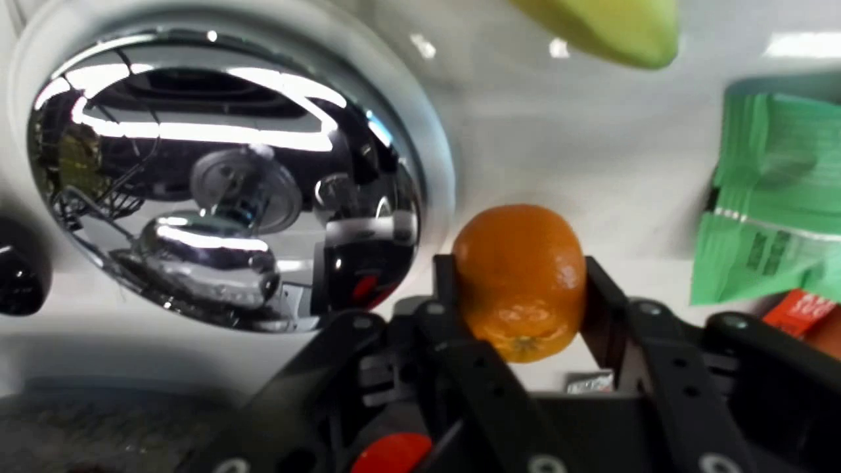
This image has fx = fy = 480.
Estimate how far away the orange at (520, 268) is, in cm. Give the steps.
Physical size ≈ 5.0 cm
Edge pixels: (511, 205), (534, 361)
Size in pixels = √((534 - 511)² + (361 - 205)²) = 158 px
Distance = focal length · physical size / size in pixels = 480 · 5.0 / 158 = 15.2 cm
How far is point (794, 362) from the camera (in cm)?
10.3
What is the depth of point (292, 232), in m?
0.163
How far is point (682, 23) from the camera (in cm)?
14.4
